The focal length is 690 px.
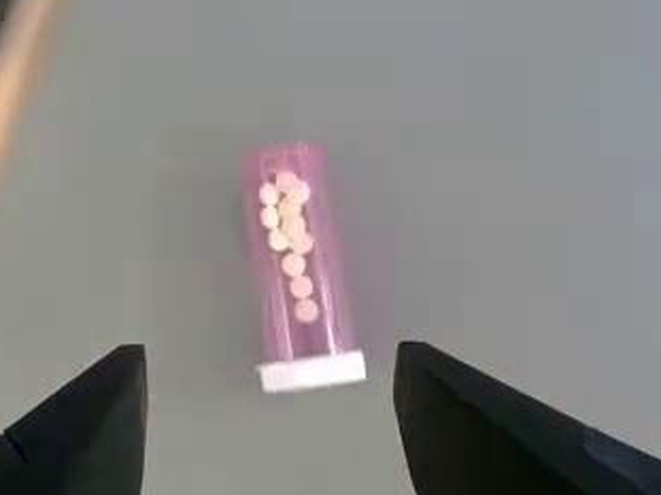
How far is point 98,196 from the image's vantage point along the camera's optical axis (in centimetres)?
20.5

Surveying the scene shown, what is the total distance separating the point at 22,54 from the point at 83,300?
0.266 ft

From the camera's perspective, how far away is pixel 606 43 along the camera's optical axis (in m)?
0.21

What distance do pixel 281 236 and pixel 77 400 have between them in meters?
0.12

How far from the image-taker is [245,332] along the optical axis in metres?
0.20

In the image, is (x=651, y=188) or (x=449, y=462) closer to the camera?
(x=449, y=462)

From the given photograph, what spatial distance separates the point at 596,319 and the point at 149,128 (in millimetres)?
137

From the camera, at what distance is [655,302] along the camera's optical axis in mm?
202

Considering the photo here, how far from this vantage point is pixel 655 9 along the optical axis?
0.21 m

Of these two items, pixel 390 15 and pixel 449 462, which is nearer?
pixel 449 462

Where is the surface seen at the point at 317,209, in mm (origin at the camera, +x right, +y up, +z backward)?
(-5, 11, -204)

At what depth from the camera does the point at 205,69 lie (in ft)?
0.69

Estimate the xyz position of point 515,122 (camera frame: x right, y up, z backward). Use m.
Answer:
(0.051, 0.035, -0.208)

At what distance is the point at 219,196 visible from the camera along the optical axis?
205mm

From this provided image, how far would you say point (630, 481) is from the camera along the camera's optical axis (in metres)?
0.07

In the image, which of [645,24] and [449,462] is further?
[645,24]

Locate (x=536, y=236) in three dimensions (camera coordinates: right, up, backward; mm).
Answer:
(55, 3, -204)

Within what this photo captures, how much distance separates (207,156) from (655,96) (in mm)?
126

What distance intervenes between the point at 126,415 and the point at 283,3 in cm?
16.1

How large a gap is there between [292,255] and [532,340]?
0.07 m

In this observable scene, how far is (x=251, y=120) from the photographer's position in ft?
0.68
